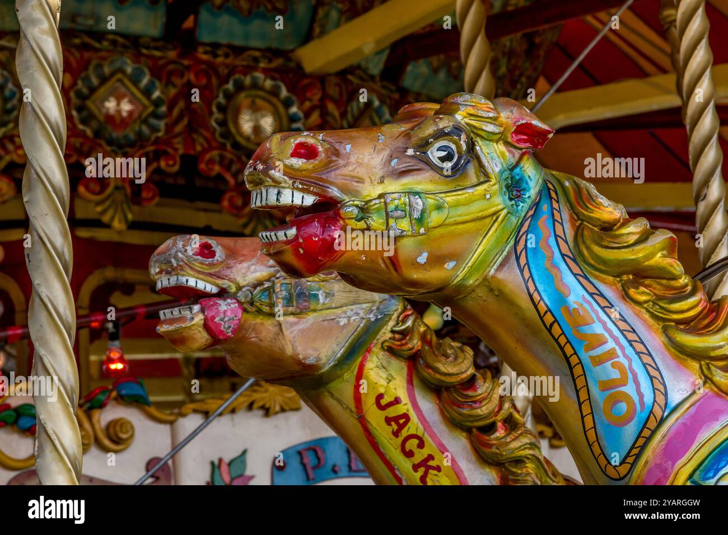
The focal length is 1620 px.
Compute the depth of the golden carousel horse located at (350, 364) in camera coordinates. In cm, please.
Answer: Roughly 247.1 cm.
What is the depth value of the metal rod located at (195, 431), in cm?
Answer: 294.1 cm, roughly.
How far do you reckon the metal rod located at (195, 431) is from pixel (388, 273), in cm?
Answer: Close to 92.5 cm.
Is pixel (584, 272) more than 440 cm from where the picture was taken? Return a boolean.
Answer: False
